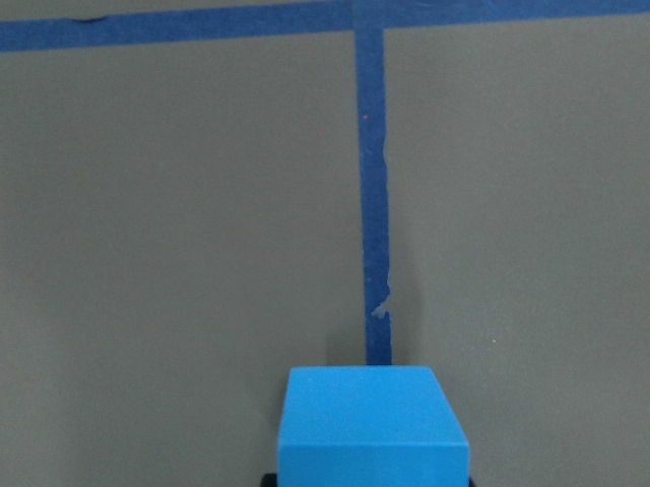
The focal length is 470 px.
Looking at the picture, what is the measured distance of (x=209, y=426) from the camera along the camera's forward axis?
0.187 meters

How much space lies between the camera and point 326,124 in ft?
0.546

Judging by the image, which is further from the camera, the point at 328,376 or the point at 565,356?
the point at 565,356

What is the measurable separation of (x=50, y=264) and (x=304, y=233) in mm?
97

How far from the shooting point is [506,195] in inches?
6.69

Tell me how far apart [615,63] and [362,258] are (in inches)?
4.39

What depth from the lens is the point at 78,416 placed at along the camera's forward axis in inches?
7.36

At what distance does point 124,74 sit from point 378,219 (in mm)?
104

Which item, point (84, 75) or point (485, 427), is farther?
point (485, 427)

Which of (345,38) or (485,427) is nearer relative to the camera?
(345,38)

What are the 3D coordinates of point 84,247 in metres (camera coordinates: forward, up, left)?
(0.175, -0.002, 0.090)

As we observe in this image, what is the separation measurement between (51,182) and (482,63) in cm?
16.0

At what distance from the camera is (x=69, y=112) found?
16.7cm

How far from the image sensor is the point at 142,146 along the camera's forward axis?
0.553 ft

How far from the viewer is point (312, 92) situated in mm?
165

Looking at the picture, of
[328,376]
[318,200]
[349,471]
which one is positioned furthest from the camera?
[318,200]

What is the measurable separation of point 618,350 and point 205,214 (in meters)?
0.165

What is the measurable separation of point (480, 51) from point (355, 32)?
0.044m

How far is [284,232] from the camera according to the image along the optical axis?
173mm

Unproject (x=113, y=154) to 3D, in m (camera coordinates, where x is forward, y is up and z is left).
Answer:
(0.169, 0.032, 0.077)

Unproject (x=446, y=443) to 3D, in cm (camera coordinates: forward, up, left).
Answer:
(11.6, -5.0, -3.0)

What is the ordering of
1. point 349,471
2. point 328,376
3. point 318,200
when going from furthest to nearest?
1. point 318,200
2. point 328,376
3. point 349,471

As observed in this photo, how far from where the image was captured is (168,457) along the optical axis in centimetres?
19.0
